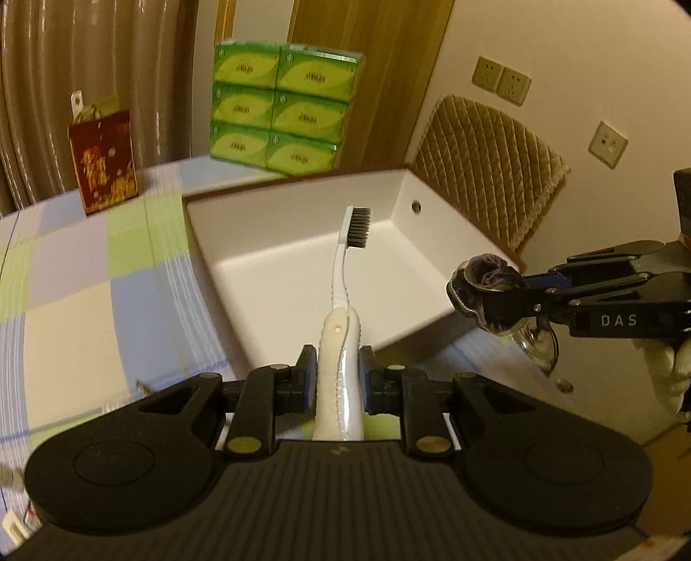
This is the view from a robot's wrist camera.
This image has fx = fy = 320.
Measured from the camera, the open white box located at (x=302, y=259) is 44.4 cm away.
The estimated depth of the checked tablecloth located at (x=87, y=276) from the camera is 34.0 cm.
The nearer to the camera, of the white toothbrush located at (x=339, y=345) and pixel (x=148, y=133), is the white toothbrush located at (x=339, y=345).
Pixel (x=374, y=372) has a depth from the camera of 10.9 cm.
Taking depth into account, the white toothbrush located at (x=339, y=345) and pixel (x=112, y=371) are 28.3 cm apart.
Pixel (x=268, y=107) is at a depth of 51.1 cm.
